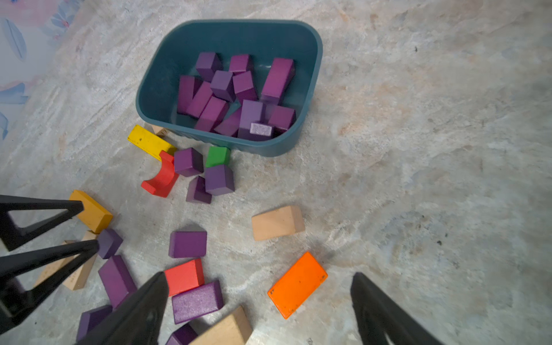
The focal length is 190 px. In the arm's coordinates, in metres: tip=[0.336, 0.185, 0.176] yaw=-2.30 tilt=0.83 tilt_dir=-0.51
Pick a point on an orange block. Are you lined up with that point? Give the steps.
Orange block: at (297, 284)
Going straight down, the gripper lands at: (294, 261)
Offset right in the image ≈ 0.006 m
Offset up in the image ≈ -0.020 m
Image right, in the arm's axes = (cos(yaw), sin(yaw)) = (cos(-2.30), sin(-2.30)) = (-0.666, -0.746)
Image up, in the arm's axes = (-sin(yaw), cos(yaw)) = (0.746, -0.666)
Move = offset right × image right + offset up × image up = 0.006 × (-0.666, -0.746) + (-0.020) × (0.746, -0.666) = (-0.019, 0.009) m
New position = tip + move = (0.336, 0.185) + (-0.019, 0.009) = (0.317, 0.194) m
Length of the move = √((-0.019)² + 0.009²) = 0.021 m
Lined up (within 0.02 m)? 0.021 ≥ 0.02, so no
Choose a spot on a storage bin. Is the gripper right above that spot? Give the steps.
Storage bin: at (226, 28)
Going straight down, the gripper lands at: (294, 261)
Offset right in the image ≈ -0.073 m
Offset up in the image ≈ 0.287 m
Image right, in the arm's axes = (cos(yaw), sin(yaw)) = (cos(-2.30), sin(-2.30)) = (-0.666, -0.746)
Image up, in the arm's axes = (-sin(yaw), cos(yaw)) = (0.746, -0.666)
Move = offset right × image right + offset up × image up = -0.073 × (-0.666, -0.746) + 0.287 × (0.746, -0.666) = (0.263, -0.137) m
New position = tip + move = (0.336, 0.185) + (0.263, -0.137) = (0.599, 0.048) m
Length of the move = √(0.263² + (-0.137)²) = 0.297 m
Lined up (within 0.02 m)? 0.297 ≥ 0.02, so no
